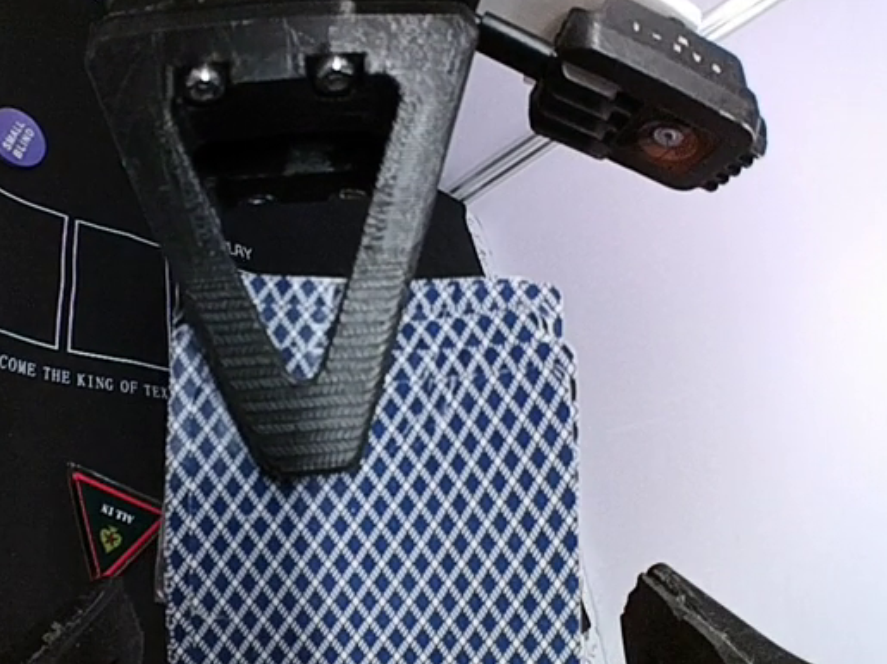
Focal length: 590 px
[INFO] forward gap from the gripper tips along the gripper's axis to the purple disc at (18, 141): 27.6 centimeters
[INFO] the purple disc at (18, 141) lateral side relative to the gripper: left
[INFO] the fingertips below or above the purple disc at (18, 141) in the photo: below
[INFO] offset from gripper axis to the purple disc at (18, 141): 23.1 centimeters left and 5.1 centimeters up
